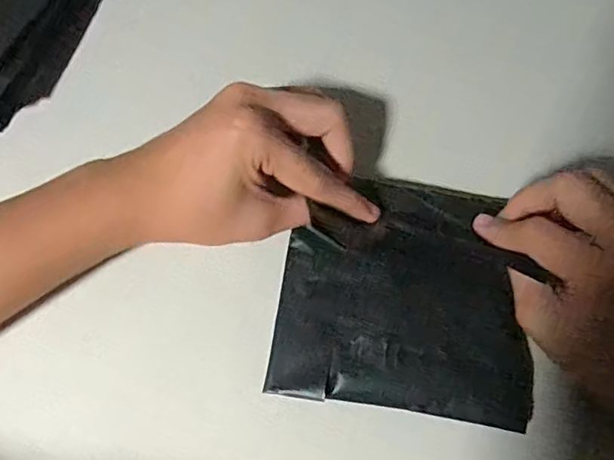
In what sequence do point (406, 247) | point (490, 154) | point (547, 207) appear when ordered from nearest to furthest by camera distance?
point (547, 207) → point (406, 247) → point (490, 154)

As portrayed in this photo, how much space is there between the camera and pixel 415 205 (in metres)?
0.316

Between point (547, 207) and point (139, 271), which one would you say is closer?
point (547, 207)

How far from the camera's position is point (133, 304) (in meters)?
0.311

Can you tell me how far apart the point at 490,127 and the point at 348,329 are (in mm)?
310

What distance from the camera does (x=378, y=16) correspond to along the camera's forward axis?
557mm

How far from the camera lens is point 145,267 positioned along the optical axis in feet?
1.029

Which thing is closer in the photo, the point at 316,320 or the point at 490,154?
the point at 316,320

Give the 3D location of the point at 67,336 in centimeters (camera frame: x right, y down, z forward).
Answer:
(-13.2, 5.9, 30.2)

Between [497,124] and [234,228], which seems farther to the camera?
[497,124]

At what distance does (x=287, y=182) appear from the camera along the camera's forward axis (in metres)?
0.280

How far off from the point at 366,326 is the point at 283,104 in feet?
0.418

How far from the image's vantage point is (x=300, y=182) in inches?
11.08

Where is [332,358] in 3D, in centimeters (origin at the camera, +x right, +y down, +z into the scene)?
(1.4, 7.0, 29.7)

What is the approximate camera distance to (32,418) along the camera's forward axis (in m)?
0.289

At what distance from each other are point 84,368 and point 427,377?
188mm

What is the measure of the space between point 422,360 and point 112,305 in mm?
176

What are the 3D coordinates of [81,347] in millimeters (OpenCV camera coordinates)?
(-125, 65, 303)

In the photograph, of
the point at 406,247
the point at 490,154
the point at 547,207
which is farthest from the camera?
the point at 490,154

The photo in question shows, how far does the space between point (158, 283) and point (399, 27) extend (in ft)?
1.252

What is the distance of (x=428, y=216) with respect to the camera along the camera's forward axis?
0.314 m

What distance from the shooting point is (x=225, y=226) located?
0.288 m

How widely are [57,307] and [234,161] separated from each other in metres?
0.135
